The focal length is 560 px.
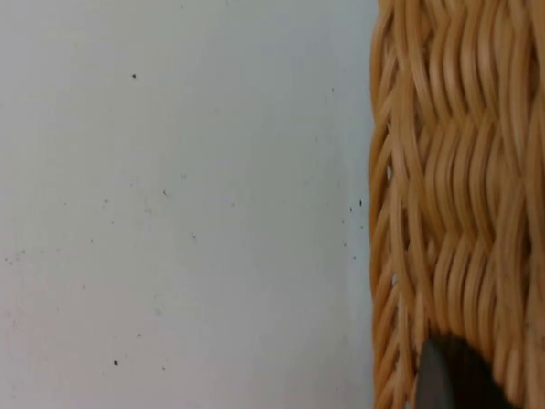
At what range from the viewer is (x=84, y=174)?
202 mm

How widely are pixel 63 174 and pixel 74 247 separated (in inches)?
1.02

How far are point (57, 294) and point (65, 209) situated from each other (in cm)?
3.0

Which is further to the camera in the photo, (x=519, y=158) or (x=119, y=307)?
(x=119, y=307)

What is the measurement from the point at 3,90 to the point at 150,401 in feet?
0.399

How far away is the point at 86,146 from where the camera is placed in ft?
0.665

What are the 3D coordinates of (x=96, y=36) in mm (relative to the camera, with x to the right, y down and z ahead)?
(-63, -61, 206)

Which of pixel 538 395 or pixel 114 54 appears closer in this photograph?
pixel 538 395

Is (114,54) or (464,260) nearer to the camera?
(464,260)

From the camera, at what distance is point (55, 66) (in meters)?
0.199

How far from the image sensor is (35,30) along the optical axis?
0.195m

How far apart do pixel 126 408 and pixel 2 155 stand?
10.0 cm

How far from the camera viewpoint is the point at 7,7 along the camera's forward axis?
19.1 centimetres

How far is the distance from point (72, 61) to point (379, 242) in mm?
130

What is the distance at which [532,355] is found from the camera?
3.75 inches

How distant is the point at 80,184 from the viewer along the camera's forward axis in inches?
7.92

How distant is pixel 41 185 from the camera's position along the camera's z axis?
0.195 meters

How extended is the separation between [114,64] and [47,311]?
0.091 metres

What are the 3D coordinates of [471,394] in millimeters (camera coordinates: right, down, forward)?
(31, 30, 88)

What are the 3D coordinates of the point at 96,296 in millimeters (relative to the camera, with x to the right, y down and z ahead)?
(-63, 33, 203)

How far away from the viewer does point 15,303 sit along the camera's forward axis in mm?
190
